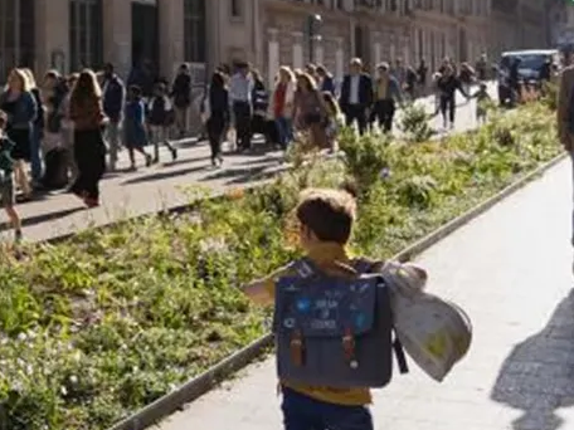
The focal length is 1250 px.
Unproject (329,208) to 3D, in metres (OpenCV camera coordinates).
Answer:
(0.13, -0.02, 4.01)

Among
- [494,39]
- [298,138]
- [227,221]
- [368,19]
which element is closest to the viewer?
[227,221]

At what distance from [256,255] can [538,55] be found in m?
48.3

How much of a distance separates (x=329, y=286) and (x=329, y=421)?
1.44 feet

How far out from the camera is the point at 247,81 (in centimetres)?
2569

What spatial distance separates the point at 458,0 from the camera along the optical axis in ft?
227

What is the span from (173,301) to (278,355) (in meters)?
4.06

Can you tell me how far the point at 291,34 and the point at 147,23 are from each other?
1195 centimetres

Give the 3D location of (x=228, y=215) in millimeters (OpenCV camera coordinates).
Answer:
(-521, 5, 11031)

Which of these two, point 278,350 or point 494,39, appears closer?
point 278,350

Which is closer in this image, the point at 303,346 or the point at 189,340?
the point at 303,346

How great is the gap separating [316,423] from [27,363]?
223 cm

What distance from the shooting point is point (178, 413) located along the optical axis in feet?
20.4

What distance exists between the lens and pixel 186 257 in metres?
9.59

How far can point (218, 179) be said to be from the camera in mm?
19153

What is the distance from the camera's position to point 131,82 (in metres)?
28.0

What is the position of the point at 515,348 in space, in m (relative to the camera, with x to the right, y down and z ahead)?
(1.34, 0.79, 7.51)

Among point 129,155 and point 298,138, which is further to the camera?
point 129,155

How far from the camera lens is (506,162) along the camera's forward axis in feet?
59.5

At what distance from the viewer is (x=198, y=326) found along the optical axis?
7.91 m

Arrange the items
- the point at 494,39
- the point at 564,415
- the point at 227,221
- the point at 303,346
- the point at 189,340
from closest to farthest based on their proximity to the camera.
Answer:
the point at 303,346 < the point at 564,415 < the point at 189,340 < the point at 227,221 < the point at 494,39

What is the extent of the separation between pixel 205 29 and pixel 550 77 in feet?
35.3

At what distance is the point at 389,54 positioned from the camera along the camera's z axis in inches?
2174
